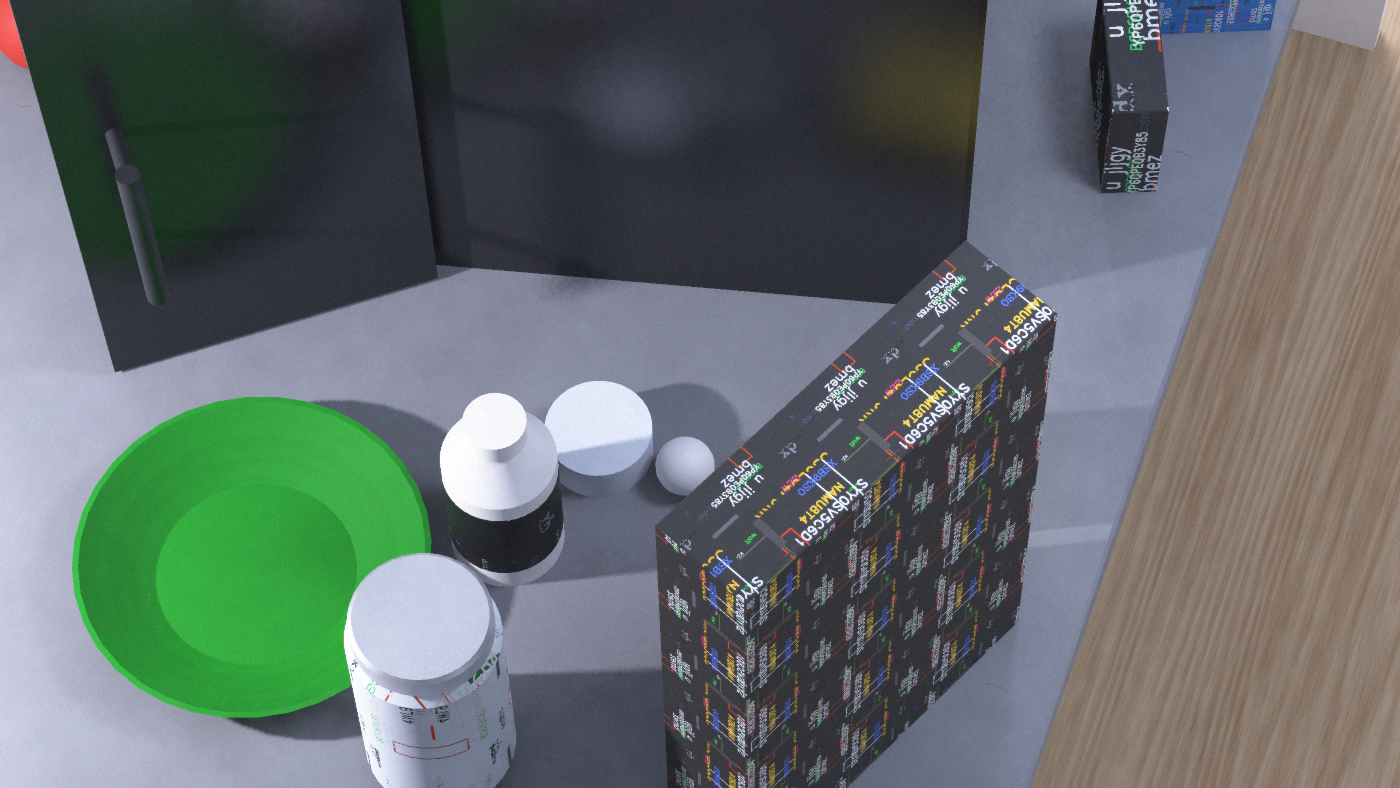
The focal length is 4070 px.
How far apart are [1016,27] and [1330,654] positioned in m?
0.806

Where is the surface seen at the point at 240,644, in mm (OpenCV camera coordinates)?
(-222, 121, 1971)

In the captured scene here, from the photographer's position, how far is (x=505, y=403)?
6.245 feet

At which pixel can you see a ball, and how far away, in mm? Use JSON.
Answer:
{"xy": [684, 464], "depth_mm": 1989}

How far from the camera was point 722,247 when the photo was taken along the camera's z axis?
2032mm

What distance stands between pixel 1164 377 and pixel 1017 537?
0.642 ft

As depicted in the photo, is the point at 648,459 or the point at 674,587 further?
the point at 648,459

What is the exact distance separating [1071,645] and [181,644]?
430 mm

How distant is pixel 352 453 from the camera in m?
2.005

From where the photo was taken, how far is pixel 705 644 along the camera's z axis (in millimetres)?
1722

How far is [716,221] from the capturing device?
2.011 meters

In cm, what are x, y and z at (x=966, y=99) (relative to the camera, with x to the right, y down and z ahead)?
(12.4, -13.7, 189.1)

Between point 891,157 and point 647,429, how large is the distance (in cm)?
18.6

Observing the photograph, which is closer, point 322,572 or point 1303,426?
point 322,572

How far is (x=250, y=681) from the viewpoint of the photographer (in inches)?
77.00

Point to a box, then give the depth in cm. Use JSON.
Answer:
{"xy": [1128, 94], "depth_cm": 203.1}

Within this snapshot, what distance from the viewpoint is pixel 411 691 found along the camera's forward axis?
1.817m

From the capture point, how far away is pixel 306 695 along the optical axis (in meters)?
1.938
